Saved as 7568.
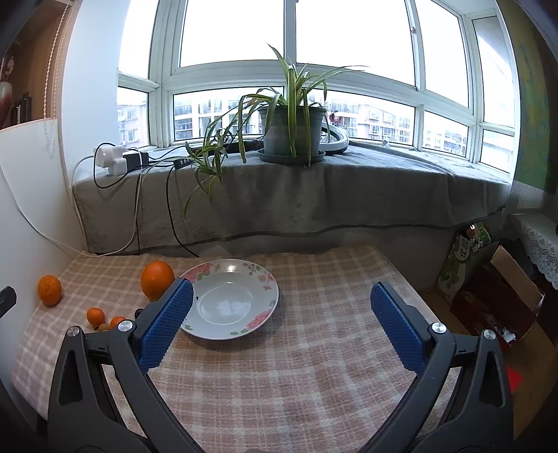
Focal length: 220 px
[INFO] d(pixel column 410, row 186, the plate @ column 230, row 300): 47.7 centimetres
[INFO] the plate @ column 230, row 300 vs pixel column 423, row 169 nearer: the plate @ column 230, row 300
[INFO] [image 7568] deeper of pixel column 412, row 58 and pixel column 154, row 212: pixel column 412, row 58
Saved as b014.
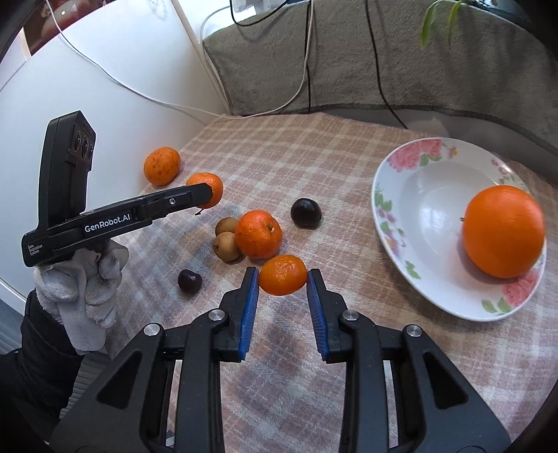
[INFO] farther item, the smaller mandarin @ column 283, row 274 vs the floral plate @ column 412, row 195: the floral plate
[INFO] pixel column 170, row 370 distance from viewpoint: 5.7 centimetres
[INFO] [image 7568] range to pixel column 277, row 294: 31.3 centimetres
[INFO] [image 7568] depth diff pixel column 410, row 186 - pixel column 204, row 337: 22.4 centimetres
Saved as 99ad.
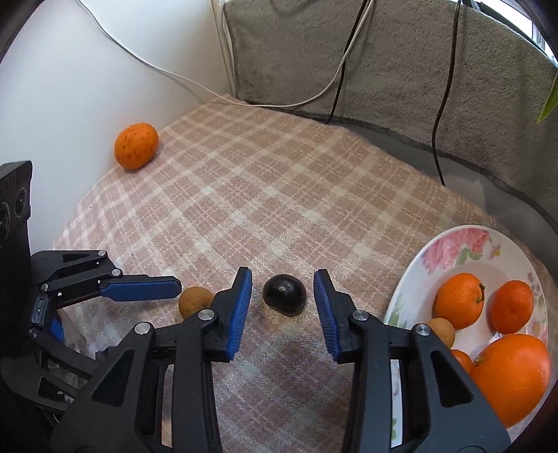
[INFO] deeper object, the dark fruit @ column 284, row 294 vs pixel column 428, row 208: pixel column 428, row 208
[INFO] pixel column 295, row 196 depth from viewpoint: 18.8 centimetres
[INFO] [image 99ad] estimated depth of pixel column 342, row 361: 6.4 centimetres
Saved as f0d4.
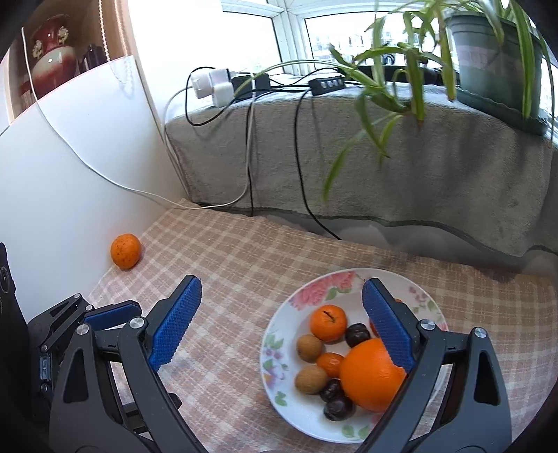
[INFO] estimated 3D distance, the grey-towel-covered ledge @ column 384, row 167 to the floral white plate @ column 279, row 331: 21.1 centimetres
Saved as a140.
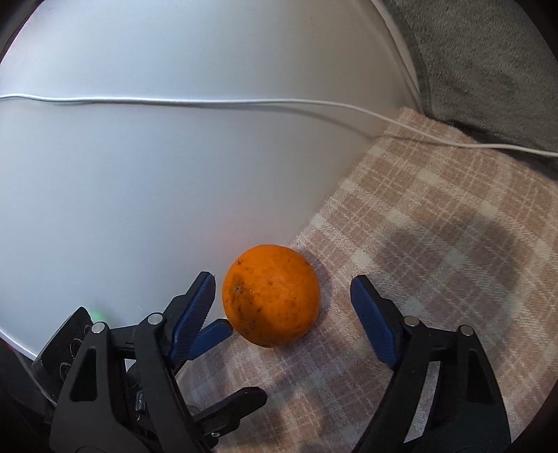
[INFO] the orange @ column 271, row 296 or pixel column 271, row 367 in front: the orange @ column 271, row 296
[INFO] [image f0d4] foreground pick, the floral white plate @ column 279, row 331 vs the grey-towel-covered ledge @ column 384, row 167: the floral white plate
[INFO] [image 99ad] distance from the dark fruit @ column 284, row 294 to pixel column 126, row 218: 19.5 centimetres
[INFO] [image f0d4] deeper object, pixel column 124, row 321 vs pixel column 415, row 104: pixel column 124, row 321
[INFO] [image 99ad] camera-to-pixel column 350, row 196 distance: 18.2 centimetres
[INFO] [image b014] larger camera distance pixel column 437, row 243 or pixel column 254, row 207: pixel column 254, row 207
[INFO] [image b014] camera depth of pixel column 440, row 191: 16.2 centimetres
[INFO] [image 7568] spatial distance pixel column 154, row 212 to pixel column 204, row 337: 31.3 centimetres
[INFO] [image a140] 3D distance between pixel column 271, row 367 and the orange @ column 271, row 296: 7.4 centimetres
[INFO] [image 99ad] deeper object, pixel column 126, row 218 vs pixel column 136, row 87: pixel column 136, row 87
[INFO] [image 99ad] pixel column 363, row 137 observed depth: 23.8 centimetres
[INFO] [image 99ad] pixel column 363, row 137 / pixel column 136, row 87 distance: 34.1 centimetres
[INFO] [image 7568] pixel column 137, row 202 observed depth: 40.8 centimetres
